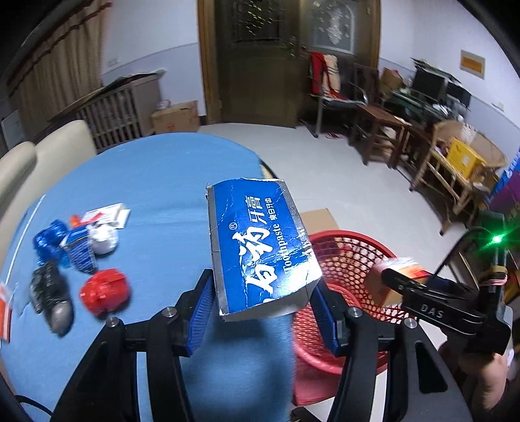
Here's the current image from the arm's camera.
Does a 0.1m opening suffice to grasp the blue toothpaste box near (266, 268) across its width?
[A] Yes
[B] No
[A] Yes
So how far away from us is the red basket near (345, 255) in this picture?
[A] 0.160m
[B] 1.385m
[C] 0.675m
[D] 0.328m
[D] 0.328m
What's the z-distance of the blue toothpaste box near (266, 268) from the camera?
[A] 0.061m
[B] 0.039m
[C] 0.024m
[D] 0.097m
[D] 0.097m
